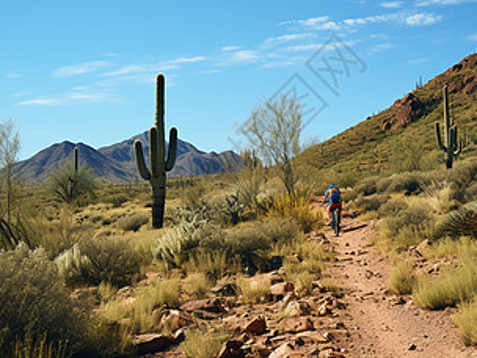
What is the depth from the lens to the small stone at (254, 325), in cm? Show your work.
Edge pixels: (242, 328), (266, 328)
Physical size across the line of sight ≈ 32.1 cm
Size in pixels = 266 - 242 = 24 px
Focal length ≈ 480 px
Distance = focal length · physical size / size in pixels = 480 · 32.1 / 24 = 642.0 cm
